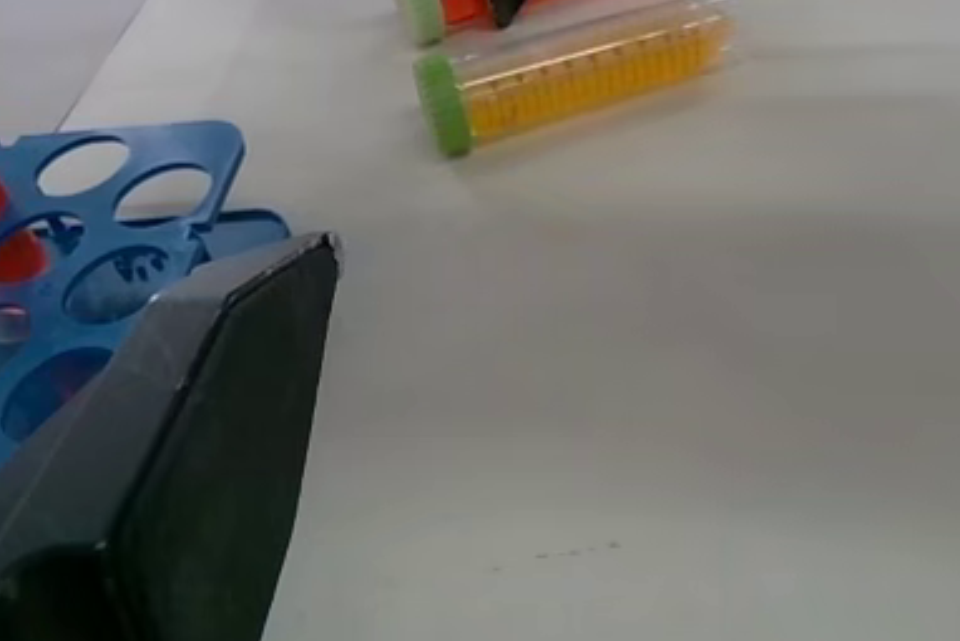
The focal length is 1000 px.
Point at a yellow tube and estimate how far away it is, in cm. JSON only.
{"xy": [556, 76], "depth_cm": 35.5}
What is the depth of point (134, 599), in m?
0.060
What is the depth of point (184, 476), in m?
0.065
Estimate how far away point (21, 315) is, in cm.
26.1
